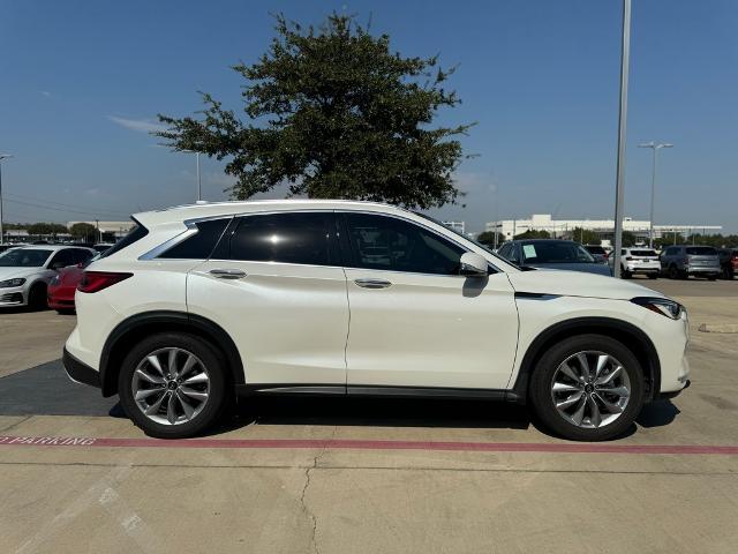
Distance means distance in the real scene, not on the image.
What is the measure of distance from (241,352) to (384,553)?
2.02 meters

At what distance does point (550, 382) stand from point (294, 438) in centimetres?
205

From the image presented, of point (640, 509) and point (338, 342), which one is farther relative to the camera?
point (338, 342)

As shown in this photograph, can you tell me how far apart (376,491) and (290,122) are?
542 inches

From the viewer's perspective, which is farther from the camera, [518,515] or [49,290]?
[49,290]

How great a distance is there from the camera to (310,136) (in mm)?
15859

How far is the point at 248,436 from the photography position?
4.70 metres

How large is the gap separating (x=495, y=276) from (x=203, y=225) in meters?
2.36

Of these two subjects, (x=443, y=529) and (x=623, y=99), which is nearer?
(x=443, y=529)

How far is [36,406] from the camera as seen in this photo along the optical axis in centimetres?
552

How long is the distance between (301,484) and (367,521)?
0.64 m

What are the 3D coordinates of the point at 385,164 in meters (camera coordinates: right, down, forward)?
(0.44, -2.98, 15.56)

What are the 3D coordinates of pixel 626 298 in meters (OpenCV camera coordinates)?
(1.97, 0.16, 4.49)

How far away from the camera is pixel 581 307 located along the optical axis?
14.5 feet

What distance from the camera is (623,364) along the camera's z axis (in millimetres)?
4492

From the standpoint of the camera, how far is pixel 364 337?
4465 millimetres

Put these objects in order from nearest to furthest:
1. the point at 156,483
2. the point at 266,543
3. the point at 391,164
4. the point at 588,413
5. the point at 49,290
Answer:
the point at 266,543
the point at 156,483
the point at 588,413
the point at 49,290
the point at 391,164

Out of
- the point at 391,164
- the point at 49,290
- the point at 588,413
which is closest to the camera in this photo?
the point at 588,413

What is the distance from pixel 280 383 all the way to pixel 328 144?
12.2 meters

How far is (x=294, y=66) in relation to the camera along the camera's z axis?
632 inches

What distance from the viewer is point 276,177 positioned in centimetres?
1694

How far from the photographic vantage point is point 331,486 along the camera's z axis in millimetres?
3799

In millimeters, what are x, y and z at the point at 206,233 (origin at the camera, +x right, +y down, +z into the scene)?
(-1302, -348, 4715)
